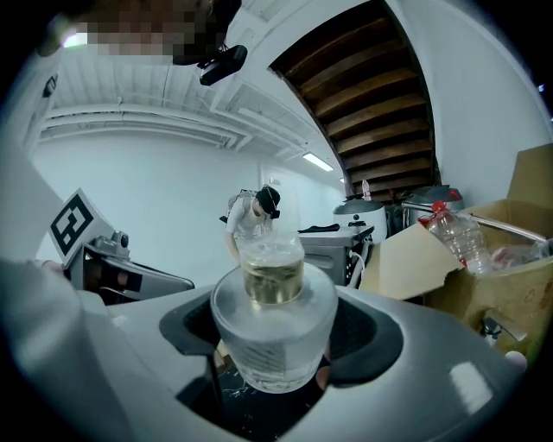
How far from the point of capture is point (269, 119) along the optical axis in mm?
1497

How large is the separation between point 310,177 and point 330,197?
3.880ft

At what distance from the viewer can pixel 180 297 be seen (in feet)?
0.209

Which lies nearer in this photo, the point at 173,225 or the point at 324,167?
the point at 173,225

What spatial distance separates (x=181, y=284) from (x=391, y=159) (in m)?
2.128

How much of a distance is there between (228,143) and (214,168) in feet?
1.549

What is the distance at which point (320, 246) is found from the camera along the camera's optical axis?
46.4 centimetres

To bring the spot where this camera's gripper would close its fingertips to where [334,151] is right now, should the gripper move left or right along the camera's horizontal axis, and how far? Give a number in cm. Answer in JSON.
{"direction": "right", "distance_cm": 76.2}

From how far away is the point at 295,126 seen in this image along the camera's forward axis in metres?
1.972

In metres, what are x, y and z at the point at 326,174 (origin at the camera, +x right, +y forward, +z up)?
(1.635, 4.074, 1.509)

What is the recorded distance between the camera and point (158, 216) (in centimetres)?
129.7

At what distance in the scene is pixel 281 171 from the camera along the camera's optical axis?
274.1 cm

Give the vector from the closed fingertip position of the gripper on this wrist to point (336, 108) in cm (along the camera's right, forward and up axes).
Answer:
(64.1, 96.1, 124.8)

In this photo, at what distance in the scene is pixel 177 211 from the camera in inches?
57.57

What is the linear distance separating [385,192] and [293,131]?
1756mm

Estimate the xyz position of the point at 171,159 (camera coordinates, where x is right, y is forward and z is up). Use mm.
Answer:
(-1446, 1397, 830)

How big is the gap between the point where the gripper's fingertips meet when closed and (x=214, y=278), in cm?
199.7

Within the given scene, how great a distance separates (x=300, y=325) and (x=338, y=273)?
42.6cm

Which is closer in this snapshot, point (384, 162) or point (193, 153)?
point (384, 162)

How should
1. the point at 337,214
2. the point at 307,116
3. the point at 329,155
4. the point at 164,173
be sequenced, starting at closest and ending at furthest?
the point at 337,214 < the point at 164,173 < the point at 307,116 < the point at 329,155

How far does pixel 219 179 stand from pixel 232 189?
25.3cm

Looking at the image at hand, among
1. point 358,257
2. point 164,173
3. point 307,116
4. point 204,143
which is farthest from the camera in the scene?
point 204,143

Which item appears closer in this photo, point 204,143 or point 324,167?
point 204,143

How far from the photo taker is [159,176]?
51.31 inches

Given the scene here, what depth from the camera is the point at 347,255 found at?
1.335ft

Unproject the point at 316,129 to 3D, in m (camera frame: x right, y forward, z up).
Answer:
(0.633, 1.800, 1.463)

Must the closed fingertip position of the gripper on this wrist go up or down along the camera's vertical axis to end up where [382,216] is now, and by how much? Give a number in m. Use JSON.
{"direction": "up", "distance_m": 0.086}
